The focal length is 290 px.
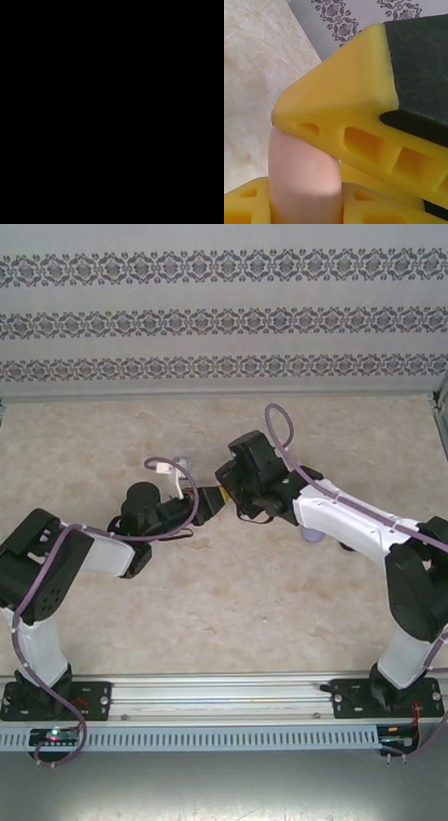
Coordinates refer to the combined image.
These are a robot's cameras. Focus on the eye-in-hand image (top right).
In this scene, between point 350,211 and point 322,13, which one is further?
point 322,13

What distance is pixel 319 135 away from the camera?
7.3 cm

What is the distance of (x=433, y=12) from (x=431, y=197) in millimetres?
638

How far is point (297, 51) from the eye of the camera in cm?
55.4

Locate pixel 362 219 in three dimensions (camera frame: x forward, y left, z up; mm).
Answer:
(72, -6, -26)

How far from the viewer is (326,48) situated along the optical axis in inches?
28.42

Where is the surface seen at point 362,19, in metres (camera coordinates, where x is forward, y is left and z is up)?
(0.683, -0.063, 0.223)

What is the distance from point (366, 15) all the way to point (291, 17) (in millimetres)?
181

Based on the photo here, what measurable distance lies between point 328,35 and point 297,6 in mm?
120

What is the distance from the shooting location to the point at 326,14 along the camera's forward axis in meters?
0.710

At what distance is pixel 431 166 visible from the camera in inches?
2.63

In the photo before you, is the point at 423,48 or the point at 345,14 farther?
the point at 345,14

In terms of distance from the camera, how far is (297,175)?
73 millimetres

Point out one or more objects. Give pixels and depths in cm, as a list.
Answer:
- pale pink charging case (304, 164): 7.4 cm

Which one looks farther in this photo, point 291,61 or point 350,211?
point 291,61

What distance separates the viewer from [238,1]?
44.9cm

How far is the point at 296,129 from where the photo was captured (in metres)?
0.076

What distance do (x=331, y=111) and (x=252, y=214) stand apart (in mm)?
32
